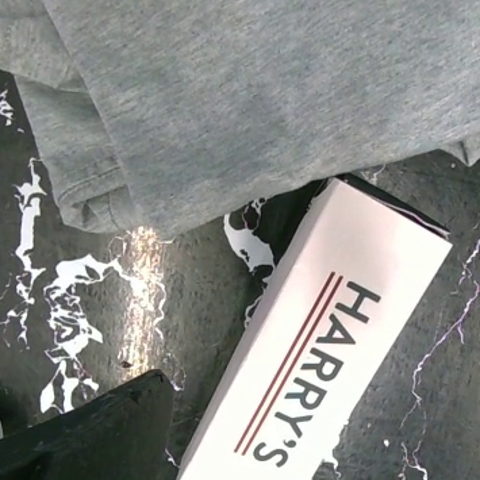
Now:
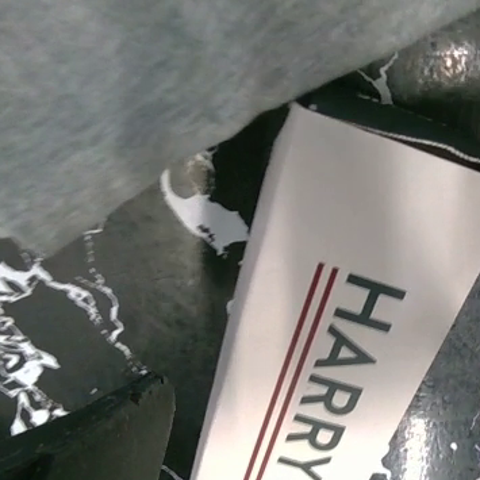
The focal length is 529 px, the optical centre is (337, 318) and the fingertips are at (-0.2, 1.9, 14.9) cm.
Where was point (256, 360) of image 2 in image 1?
[278, 332]
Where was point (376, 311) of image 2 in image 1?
[361, 308]
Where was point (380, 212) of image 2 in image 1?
[373, 246]
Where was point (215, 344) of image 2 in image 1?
[230, 337]
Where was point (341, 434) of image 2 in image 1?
[323, 397]
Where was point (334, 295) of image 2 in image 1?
[337, 294]
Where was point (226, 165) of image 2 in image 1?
[270, 213]
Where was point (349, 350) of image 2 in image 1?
[340, 332]
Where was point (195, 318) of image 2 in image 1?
[219, 316]
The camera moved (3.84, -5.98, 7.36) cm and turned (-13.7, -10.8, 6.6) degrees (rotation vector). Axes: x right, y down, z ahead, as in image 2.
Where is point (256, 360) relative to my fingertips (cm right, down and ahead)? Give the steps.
Same point in image 1: (278, 332)
Lens distortion: small
With the camera's turn undone = (278, 332) rotated by (13.7, 10.8, -6.6) degrees = (373, 205)
Disparity in y = 205 - 360 = -155 px
Pixels from centre = 205 - 318 = -113 px
Depth = (focal length * move down - pixels from centre * move ahead) / disparity = (529 * (-5.98) - (-113) * 7.36) / (-155) = (-3163.42 - (-831.68)) / (-155) = -2331.74 / (-155) = 15.0 cm
Right of the camera = (x - centre x) * depth / focal length = (256 - 337) * 15.0 / 529 = -2.3 cm
Down from the camera = (y - centre y) * depth / focal length = (360 - 318) * 15.0 / 529 = 1.2 cm
From the fingertips = (right, down, depth) - fingertips = (-2.3, 1.2, 15.0) - (-0.2, 1.9, 14.9) = (-2.1, -0.7, 0.1) cm
Between the fingers? maybe
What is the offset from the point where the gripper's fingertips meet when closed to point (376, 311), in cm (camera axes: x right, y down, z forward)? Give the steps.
Same point in image 1: (361, 308)
Lens distortion: small
With the camera's turn undone = (361, 308) rotated by (13.7, 10.8, -6.6) degrees = (457, 167)
Disparity in y = 167 - 311 = -144 px
Pixels from centre = 167 - 318 = -151 px
Depth = (focal length * move down - pixels from centre * move ahead) / disparity = (529 * (-5.98) - (-151) * 7.36) / (-144) = (-3163.42 - (-1111.36)) / (-144) = -2052.06 / (-144) = 14.3 cm
Right of the camera = (x - centre x) * depth / focal length = (376 - 337) * 14.3 / 529 = 1.1 cm
Down from the camera = (y - centre y) * depth / focal length = (311 - 318) * 14.3 / 529 = -0.2 cm
From the fingertips = (right, down, depth) - fingertips = (1.1, -0.2, 14.3) - (-0.2, 1.9, 14.9) = (1.3, -2.1, -0.6) cm
Between the fingers? no
